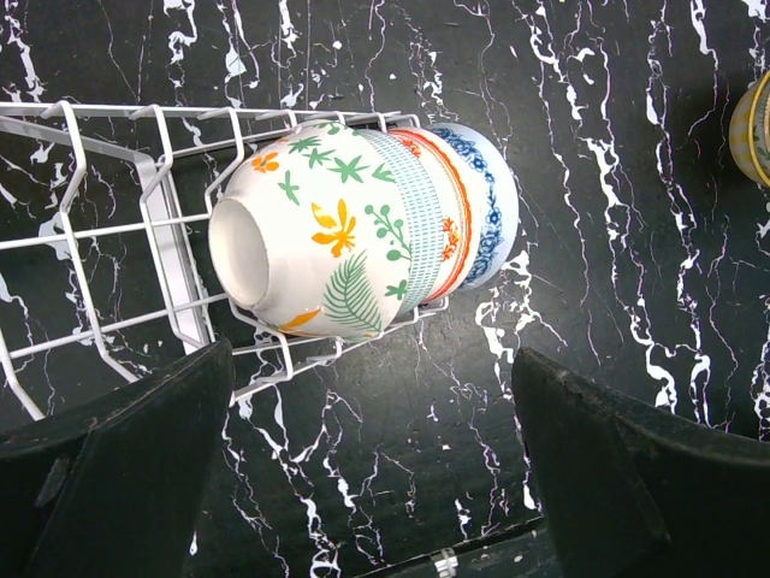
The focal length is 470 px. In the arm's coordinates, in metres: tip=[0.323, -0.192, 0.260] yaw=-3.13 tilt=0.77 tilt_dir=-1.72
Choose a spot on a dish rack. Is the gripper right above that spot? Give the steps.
Dish rack: pixel (164, 222)
Where the gripper would land: (349, 315)
Error right in the picture ≈ -0.093 m
Error up in the picture ≈ 0.044 m
Picture right, in the arm's axes = (cos(yaw), sin(yaw)) = (cos(-3.13), sin(-3.13)) = (-1.000, -0.012)
Picture up, in the arm's axes = (-sin(yaw), cos(yaw)) = (0.012, -1.000)
Move = error right * picture right + error up * picture up = -0.093 * (-1.000, -0.012) + 0.044 * (0.012, -1.000) = (0.094, -0.043) m
Target = tip + move = (0.323, -0.192) + (0.094, -0.043) = (0.417, -0.235) m
Length of the move = sqrt(0.094^2 + (-0.043)^2) = 0.103 m
Lined up (within 0.02 m)? 0.103 >= 0.02, so no
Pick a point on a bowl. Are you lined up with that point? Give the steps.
Bowl: pixel (311, 235)
Where the gripper would land: (349, 315)
Error right in the picture ≈ -0.018 m
Error up in the picture ≈ 0.036 m
Picture right, in the arm's axes = (cos(yaw), sin(yaw)) = (cos(-3.13), sin(-3.13)) = (-1.000, -0.012)
Picture up, in the arm's axes = (-sin(yaw), cos(yaw)) = (0.012, -1.000)
Move = error right * picture right + error up * picture up = -0.018 * (-1.000, -0.012) + 0.036 * (0.012, -1.000) = (0.018, -0.036) m
Target = tip + move = (0.323, -0.192) + (0.018, -0.036) = (0.341, -0.228) m
Length of the move = sqrt(0.018^2 + (-0.036)^2) = 0.040 m
Lined up (within 0.02 m)? 0.040 >= 0.02, so no
